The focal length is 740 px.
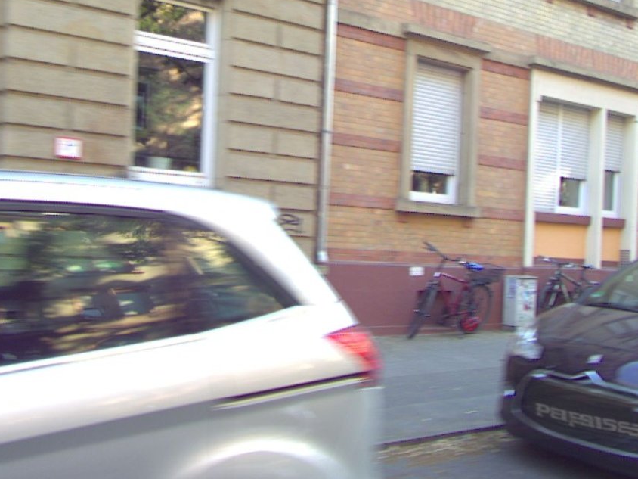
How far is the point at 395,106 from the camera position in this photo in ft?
33.5

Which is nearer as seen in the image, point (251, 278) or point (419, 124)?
point (251, 278)

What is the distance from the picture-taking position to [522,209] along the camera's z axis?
12.0 meters

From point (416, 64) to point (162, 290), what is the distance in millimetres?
9001

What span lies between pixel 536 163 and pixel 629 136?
7.55 ft

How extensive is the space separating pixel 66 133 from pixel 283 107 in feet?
8.96

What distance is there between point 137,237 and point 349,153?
766 centimetres

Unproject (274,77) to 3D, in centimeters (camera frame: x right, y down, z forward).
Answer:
(-53, -182, 875)

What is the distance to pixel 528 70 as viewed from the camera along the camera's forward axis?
39.2 ft

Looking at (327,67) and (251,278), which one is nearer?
(251,278)

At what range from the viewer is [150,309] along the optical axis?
2213mm

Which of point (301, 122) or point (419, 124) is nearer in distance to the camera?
point (301, 122)

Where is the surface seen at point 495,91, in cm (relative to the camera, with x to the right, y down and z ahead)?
(252, -209, 1154)

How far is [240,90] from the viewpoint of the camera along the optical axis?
848 cm

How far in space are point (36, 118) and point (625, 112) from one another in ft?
34.4

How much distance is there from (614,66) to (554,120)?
5.82ft

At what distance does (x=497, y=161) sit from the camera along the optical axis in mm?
11623

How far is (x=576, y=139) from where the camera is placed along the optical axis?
13.1 m

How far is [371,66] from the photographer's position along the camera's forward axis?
393 inches

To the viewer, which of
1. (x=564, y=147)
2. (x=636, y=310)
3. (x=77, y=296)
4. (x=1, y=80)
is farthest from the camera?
(x=564, y=147)

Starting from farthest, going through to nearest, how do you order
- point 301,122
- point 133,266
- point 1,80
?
point 301,122 → point 1,80 → point 133,266

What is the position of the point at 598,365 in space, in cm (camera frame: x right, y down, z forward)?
(163, 72, 480)

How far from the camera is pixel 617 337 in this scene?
4.90 metres
